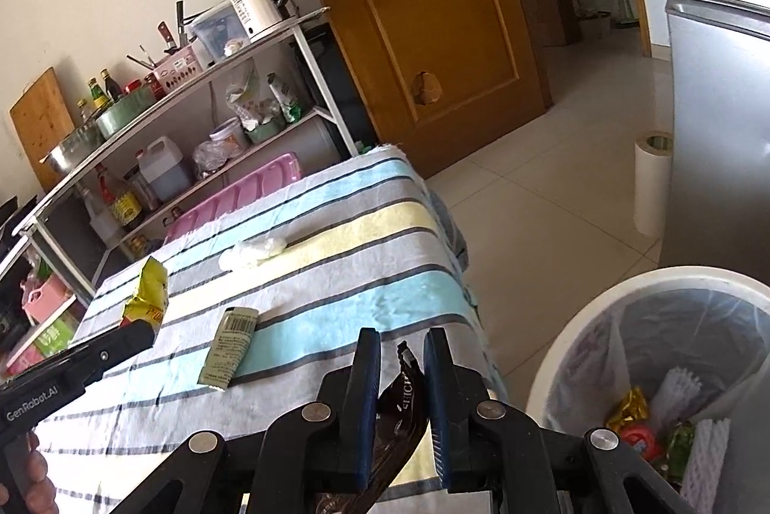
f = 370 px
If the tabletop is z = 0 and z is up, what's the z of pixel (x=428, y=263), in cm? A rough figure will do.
Its height is 0cm.

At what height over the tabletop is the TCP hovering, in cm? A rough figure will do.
I'd estimate 8cm.

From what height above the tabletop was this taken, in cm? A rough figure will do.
The camera is at 18cm.

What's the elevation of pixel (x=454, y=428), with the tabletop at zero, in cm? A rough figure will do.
It's 10cm up.

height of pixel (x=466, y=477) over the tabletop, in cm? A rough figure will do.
It's 10cm up.

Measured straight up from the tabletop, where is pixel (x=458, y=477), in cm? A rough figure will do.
Its height is 10cm.

